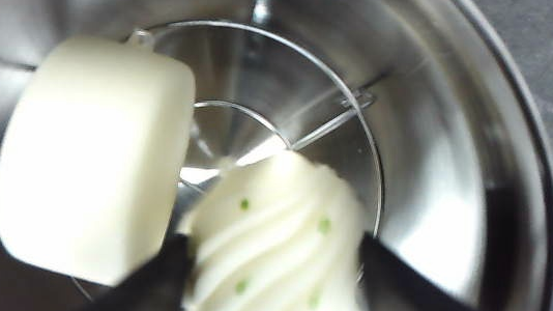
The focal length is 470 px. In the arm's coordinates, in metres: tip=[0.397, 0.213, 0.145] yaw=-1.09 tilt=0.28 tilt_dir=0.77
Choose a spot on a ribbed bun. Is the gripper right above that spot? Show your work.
Ribbed bun: at (275, 277)
Spot straight below the gripper: (277, 248)
Offset right in the picture ≈ 0.001 m
Offset up in the picture ≈ -0.003 m
Picture right, in the arm's axes = (cos(yaw), sin(yaw)) = (cos(-1.09), sin(-1.09)) = (0.462, -0.887)
Picture up, in the arm's axes = (-sin(yaw), cos(yaw)) = (0.887, 0.462)
Move = offset right × picture right + offset up × picture up = 0.001 × (0.462, -0.887) + (-0.003) × (0.887, 0.462) = (-0.002, -0.002) m
Goal = tip + move = (0.397, 0.213) + (-0.002, -0.002) = (0.395, 0.211) m
Length of the move = √((-0.002)² + (-0.002)²) = 0.003 m
Lined up (within 0.02 m)? 0.003 < 0.02, so yes
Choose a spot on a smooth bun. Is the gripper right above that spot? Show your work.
Smooth bun: at (88, 159)
Spot straight below the gripper: (277, 248)
Offset right in the picture ≈ -0.041 m
Offset up in the picture ≈ 0.026 m
Picture right, in the arm's axes = (cos(yaw), sin(yaw)) = (cos(-1.09), sin(-1.09)) = (0.462, -0.887)
Picture up, in the arm's axes = (-sin(yaw), cos(yaw)) = (0.887, 0.462)
Move = offset right × picture right + offset up × picture up = -0.041 × (0.462, -0.887) + 0.026 × (0.887, 0.462) = (0.004, 0.048) m
Goal = tip + move = (0.397, 0.213) + (0.004, 0.048) = (0.401, 0.261) m
Length of the move = √(0.004² + 0.048²) = 0.048 m
Lined up (within 0.02 m)? 0.048 ≥ 0.02, so no
